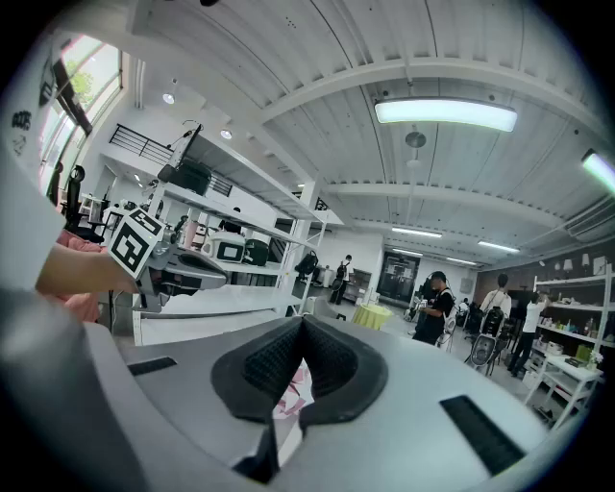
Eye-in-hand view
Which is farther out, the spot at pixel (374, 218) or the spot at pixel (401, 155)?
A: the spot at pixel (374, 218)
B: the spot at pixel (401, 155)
A
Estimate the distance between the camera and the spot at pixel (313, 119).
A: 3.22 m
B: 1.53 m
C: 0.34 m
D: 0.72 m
B
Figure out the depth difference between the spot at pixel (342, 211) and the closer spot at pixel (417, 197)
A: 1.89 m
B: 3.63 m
A
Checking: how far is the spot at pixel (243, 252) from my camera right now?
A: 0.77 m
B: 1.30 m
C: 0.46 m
B
